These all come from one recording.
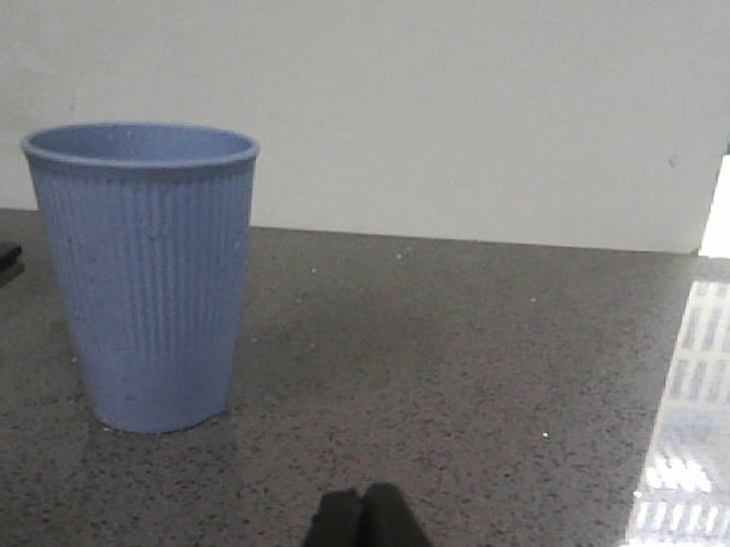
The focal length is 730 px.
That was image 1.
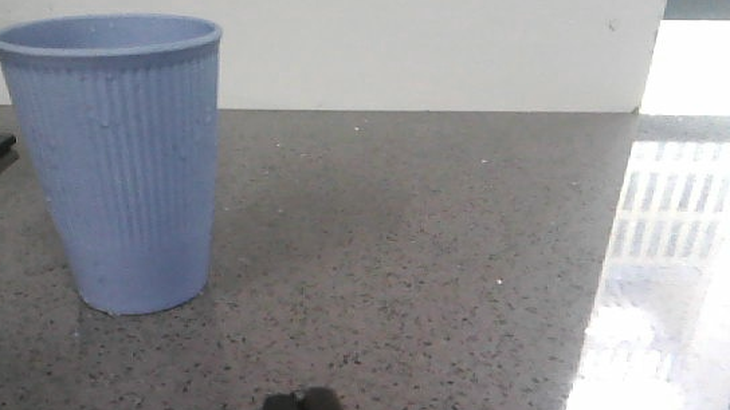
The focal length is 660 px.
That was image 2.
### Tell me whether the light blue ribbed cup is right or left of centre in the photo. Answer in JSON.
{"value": "left"}

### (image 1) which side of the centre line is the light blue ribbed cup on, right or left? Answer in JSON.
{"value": "left"}

